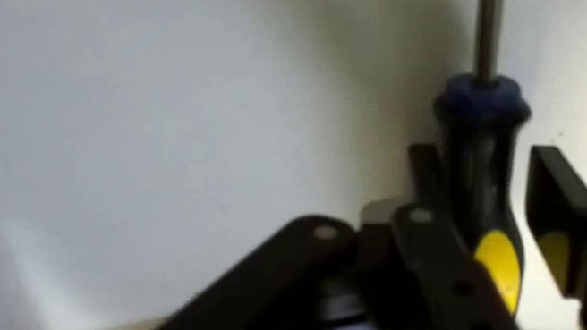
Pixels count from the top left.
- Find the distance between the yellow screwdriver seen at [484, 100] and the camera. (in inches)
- 6 in.
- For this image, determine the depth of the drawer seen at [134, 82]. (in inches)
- 7 in.
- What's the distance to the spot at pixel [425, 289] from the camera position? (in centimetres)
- 10 cm.
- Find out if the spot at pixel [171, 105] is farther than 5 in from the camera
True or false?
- True.
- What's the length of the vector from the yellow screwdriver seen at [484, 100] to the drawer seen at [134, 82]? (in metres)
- 0.10 m.
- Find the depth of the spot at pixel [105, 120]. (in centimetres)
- 19 cm.
